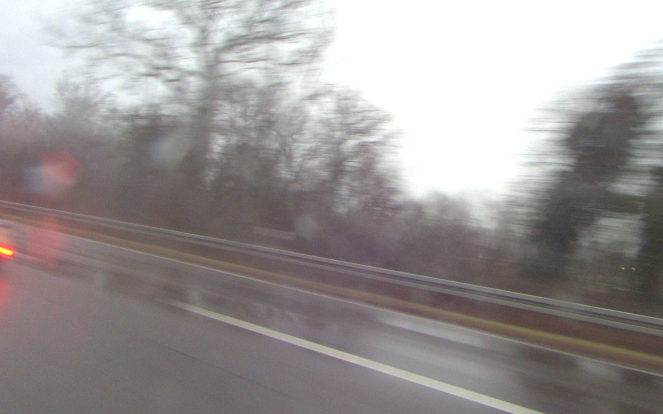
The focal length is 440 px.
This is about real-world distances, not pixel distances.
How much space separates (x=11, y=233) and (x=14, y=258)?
375mm

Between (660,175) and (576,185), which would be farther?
(576,185)

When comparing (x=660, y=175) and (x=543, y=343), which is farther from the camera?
(x=660, y=175)

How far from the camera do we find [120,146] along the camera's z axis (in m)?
29.7

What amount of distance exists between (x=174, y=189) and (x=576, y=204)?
27752 mm

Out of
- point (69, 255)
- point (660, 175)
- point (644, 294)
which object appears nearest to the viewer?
point (69, 255)

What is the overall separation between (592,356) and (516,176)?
80.3ft

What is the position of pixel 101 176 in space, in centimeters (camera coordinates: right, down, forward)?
(-1623, -204, 3304)

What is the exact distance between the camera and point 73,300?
6.77 metres

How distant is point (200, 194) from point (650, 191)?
97.6ft

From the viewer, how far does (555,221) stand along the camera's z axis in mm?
25927

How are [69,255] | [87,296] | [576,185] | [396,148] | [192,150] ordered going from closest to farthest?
[87,296], [69,255], [576,185], [192,150], [396,148]

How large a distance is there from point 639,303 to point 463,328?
44.0 feet

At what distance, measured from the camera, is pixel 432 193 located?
2207 inches

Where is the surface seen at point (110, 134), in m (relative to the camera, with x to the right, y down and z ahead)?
(-13.71, -4.32, 29.27)

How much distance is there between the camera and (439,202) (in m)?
55.2

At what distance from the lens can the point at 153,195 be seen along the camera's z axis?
3522cm

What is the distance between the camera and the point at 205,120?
1386 inches

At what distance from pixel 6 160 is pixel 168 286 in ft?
11.2

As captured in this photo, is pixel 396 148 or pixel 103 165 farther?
pixel 396 148

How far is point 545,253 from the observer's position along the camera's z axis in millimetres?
26340

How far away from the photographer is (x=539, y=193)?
27712 millimetres

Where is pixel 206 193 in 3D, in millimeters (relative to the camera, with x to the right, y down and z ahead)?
(-9722, -939, 35726)
